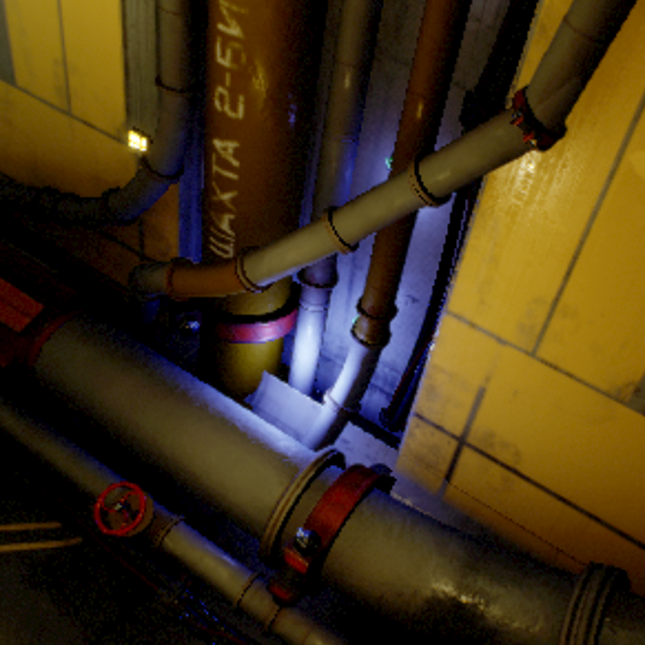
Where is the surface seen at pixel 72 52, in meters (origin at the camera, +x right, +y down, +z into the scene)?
(-1.95, -2.14, 5.73)

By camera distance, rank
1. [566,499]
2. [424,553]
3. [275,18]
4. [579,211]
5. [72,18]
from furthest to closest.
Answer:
[72,18] → [566,499] → [424,553] → [275,18] → [579,211]

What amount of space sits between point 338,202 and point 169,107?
4.41 feet

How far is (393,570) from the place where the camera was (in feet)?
15.3

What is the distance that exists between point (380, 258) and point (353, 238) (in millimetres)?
611

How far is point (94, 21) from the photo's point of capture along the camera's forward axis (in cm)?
541

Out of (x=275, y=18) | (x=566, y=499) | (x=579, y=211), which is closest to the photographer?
(x=579, y=211)

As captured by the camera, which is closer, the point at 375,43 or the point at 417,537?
the point at 375,43

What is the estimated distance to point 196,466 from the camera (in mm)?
5308

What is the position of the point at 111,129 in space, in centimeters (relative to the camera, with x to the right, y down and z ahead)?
(-169, -158, 593)

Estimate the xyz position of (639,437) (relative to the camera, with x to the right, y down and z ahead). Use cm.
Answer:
(205, 74, 441)

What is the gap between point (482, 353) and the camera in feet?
15.8

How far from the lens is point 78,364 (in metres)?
5.77

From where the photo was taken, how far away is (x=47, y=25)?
5.74m

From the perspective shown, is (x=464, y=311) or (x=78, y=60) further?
(x=78, y=60)

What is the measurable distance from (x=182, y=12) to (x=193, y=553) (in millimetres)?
3643

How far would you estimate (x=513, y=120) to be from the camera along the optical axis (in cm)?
336

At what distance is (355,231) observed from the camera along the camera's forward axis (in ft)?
14.3

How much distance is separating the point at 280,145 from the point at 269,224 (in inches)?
25.8

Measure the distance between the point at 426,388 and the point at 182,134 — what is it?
2.58 meters

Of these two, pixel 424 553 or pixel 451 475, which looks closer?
pixel 424 553

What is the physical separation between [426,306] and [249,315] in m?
1.44

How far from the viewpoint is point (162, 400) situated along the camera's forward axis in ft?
18.1
